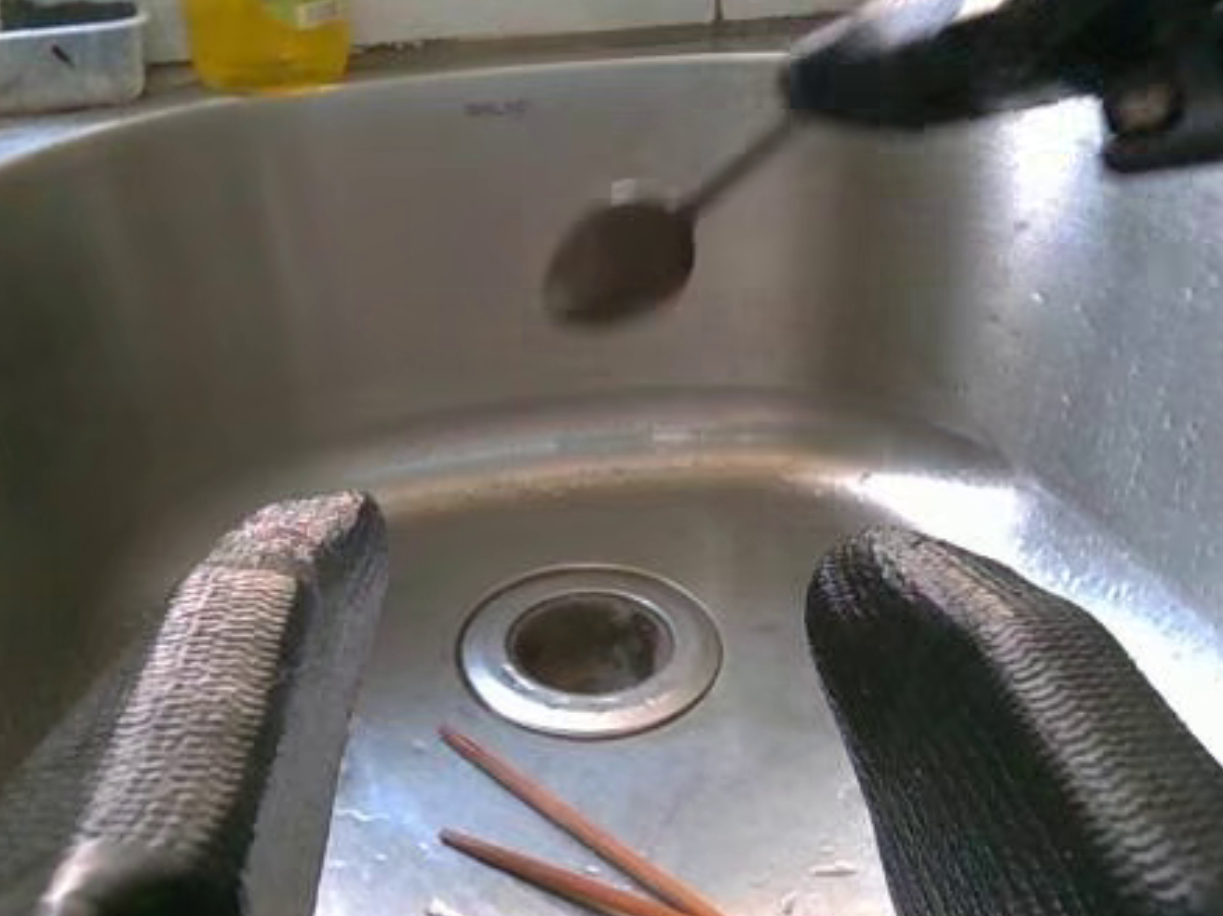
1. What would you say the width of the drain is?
10.1 cm.
